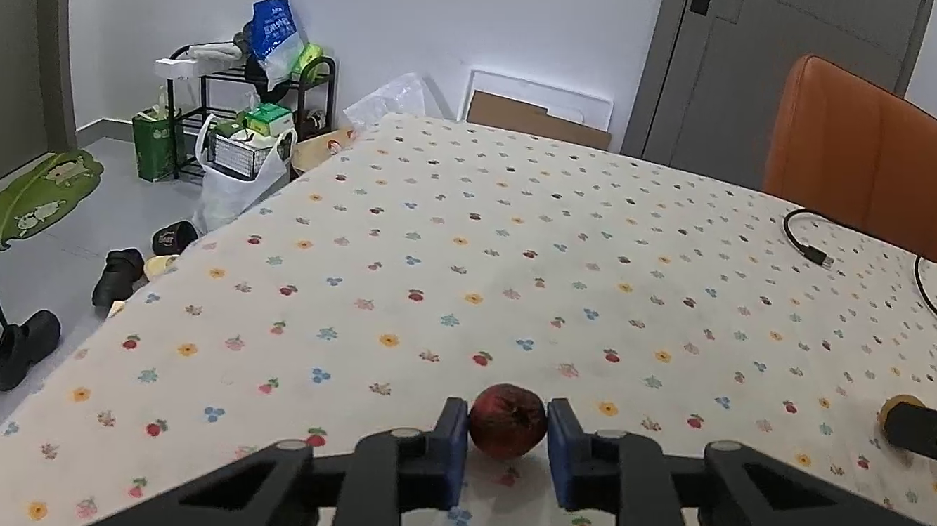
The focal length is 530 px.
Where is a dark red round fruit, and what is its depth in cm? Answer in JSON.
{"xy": [507, 431], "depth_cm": 14.6}
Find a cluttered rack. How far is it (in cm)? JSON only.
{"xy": [256, 114], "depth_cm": 139.5}
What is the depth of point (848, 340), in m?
0.270
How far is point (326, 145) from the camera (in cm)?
156.2
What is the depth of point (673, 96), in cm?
149.1
